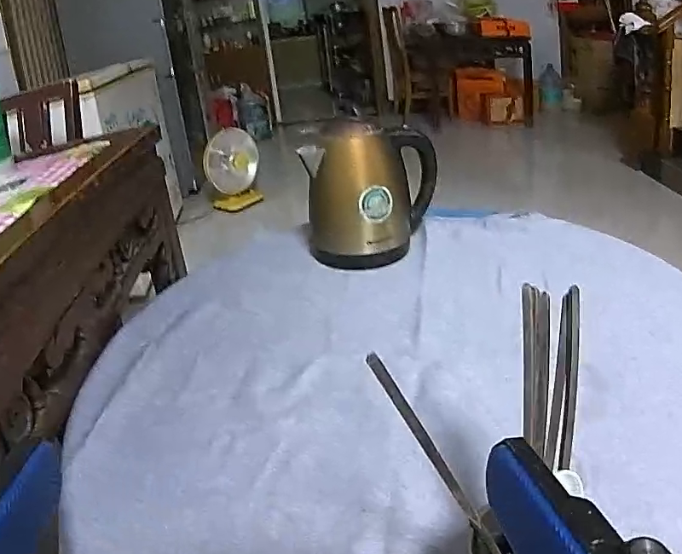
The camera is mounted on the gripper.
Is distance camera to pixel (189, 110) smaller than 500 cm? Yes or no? yes
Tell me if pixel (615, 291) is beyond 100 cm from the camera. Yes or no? no
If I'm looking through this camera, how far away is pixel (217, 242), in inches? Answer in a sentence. Seen from the camera, pixel (217, 242) lies at a depth of 96.0 in.
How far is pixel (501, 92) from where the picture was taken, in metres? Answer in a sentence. Measured from the camera, pixel (501, 92) is 4.089 m away.
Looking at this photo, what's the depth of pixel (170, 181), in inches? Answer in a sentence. Relative to the camera, pixel (170, 181) sits at a depth of 102.6 in.
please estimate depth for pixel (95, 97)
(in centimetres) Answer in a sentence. Seen from the camera, pixel (95, 97) lies at a depth of 155.6 cm.
